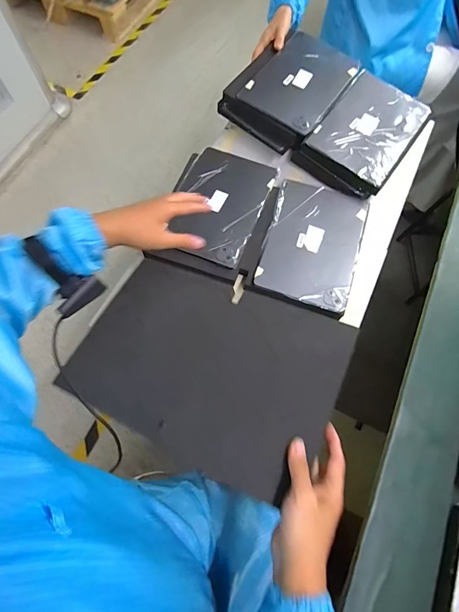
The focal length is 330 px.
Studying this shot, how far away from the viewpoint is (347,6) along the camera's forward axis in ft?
2.821

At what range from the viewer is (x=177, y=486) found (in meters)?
0.539

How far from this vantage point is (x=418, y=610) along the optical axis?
363 millimetres

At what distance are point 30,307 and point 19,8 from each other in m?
2.194

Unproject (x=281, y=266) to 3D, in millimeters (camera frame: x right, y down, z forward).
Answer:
(96, -73, 615)

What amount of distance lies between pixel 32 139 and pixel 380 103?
1.391 m

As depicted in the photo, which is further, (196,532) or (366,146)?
(366,146)

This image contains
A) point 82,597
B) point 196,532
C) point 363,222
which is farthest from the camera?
point 363,222

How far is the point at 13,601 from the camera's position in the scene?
19.1 cm

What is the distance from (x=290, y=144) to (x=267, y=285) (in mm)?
320

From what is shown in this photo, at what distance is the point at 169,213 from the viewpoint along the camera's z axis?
1.571 feet

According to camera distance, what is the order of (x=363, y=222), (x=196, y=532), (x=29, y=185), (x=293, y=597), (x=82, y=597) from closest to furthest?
(x=82, y=597) → (x=293, y=597) → (x=196, y=532) → (x=363, y=222) → (x=29, y=185)

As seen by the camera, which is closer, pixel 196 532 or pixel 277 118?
pixel 196 532

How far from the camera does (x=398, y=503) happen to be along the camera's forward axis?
0.400m

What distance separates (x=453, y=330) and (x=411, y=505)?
9.70 inches

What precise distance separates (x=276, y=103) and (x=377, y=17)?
45.0 centimetres

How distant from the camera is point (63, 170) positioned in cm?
149.9

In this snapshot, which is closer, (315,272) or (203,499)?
(203,499)

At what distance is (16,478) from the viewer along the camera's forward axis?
239 millimetres

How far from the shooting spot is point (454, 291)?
0.515 metres

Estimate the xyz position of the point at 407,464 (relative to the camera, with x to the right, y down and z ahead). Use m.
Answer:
(0.220, 0.195, 0.413)

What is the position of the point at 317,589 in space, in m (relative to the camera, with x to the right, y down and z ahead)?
(0.086, 0.277, 0.327)

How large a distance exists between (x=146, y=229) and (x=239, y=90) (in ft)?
1.425
